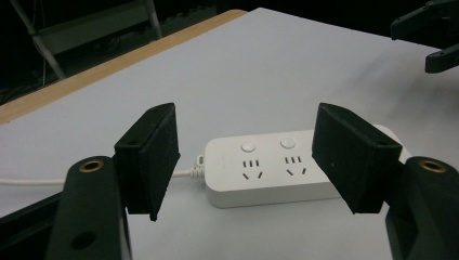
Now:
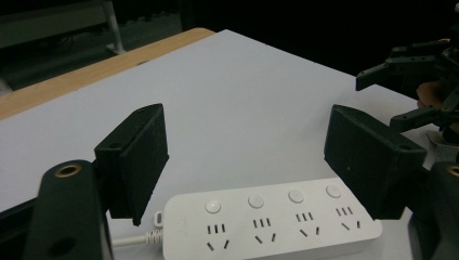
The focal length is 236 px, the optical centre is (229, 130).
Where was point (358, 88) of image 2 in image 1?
[394, 37]
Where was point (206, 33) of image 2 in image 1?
[240, 13]
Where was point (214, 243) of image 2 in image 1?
[249, 174]
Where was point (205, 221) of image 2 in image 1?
[240, 158]
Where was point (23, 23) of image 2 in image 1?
[81, 27]
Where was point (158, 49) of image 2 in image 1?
[196, 30]
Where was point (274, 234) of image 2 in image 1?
[304, 168]
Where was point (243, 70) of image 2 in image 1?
[276, 42]
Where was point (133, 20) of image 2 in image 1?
[172, 16]
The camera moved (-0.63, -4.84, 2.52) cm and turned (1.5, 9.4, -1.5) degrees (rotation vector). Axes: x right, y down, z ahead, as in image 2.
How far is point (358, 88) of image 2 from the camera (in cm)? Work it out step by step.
Same point in image 1: (394, 37)
Lens distortion: small
Without the rotation = (394, 37) rotated by (-1.5, -9.4, 1.5) degrees = (343, 56)
Parallax in y = 56 - 88 = -32 px
Pixels from centre = 56 - 130 = -74 px
Depth = (focal length * move down - pixels from centre * move ahead) / parallax = (236 * (-4.84) - (-74) * 2.52) / (-32) = (-1142.24 - (-186.48)) / (-32) = -955.76 / (-32) = 29.9 cm
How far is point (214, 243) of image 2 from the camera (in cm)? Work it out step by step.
Same point in image 1: (249, 174)
Lens distortion: small
Without the rotation = (249, 174) rotated by (-1.5, -9.4, 1.5) degrees = (209, 180)
Parallax in y = 180 - 243 = -63 px
Pixels from centre = 180 - 130 = 50 px
Depth = (focal length * move down - pixels from centre * move ahead) / parallax = (236 * (-4.84) - 50 * 2.52) / (-63) = (-1142.24 - 126) / (-63) = -1268.24 / (-63) = 20.1 cm
